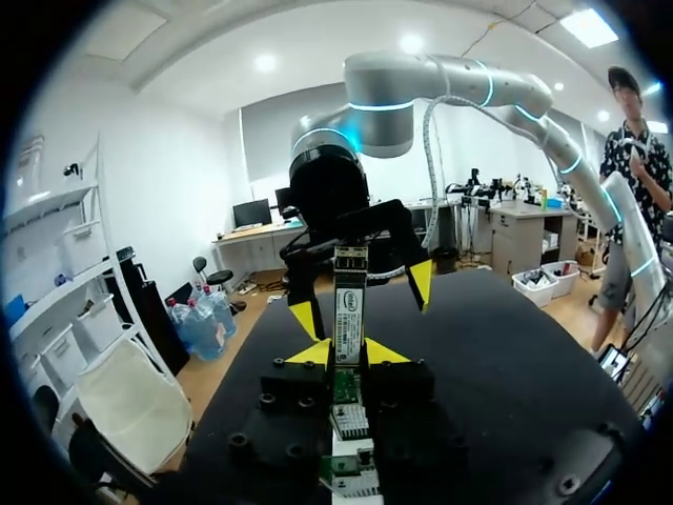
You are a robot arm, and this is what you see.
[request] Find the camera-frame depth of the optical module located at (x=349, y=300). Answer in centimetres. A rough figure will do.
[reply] 10 cm
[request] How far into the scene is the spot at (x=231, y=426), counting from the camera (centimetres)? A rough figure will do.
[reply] 23 cm
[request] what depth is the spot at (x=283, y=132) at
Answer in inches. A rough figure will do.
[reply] 103 in
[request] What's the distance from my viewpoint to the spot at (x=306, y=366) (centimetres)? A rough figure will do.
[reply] 8 cm
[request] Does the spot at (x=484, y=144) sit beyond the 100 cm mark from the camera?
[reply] yes
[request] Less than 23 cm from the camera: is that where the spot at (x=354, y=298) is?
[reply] yes
